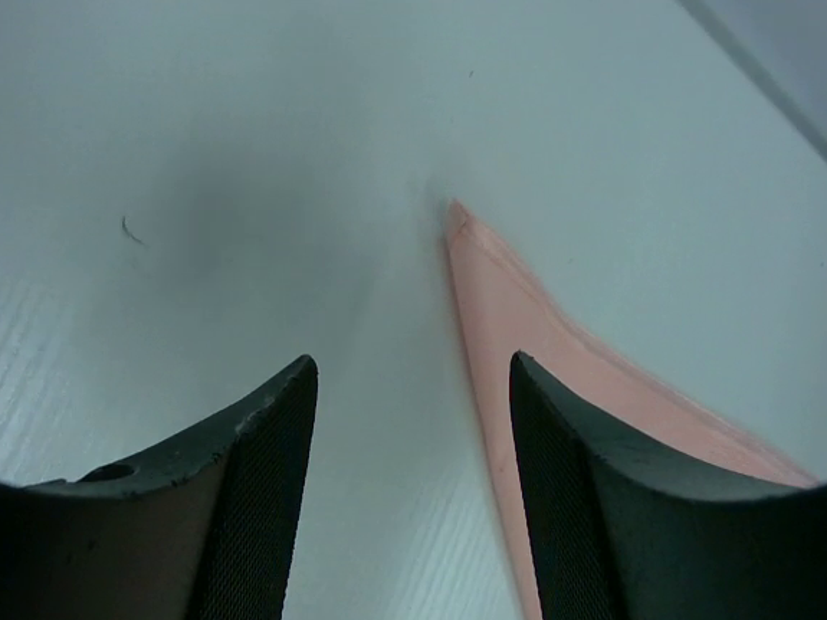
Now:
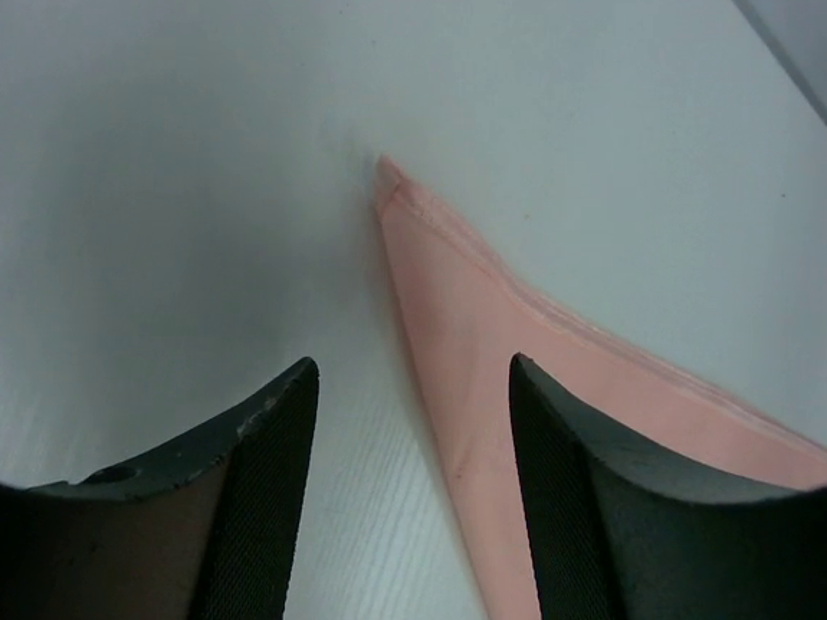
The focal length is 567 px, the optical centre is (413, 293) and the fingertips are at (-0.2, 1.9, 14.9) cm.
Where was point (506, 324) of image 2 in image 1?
[548, 346]
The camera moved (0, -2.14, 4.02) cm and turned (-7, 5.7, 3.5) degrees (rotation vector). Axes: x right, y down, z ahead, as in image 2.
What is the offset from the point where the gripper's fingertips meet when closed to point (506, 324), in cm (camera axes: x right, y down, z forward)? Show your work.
Same point in image 1: (548, 346)
Lens distortion: small
With the camera's turn undone = (548, 346) rotated by (7, -5.7, -3.5) degrees = (490, 270)
Shift in y = 270 - 324 = -54 px
Pixels from centre = 270 - 293 = -23 px
Depth = (focal length · move down - pixels from centre · move ahead) / shift = (567 · (-2.14) - (-23) · 4.02) / (-54) = (-1213.38 - (-92.46)) / (-54) = -1120.92 / (-54) = 20.8 cm
Right of the camera = (x - centre x) · depth / focal length = (506 - 413) · 20.8 / 567 = 3.4 cm
Down from the camera = (y - centre y) · depth / focal length = (324 - 293) · 20.8 / 567 = 1.1 cm
Offset = (right, down, depth) - fingertips = (3.4, 1.1, 20.8) - (-0.2, 1.9, 14.9) = (3.6, -0.8, 5.9) cm
Between the fingers? no
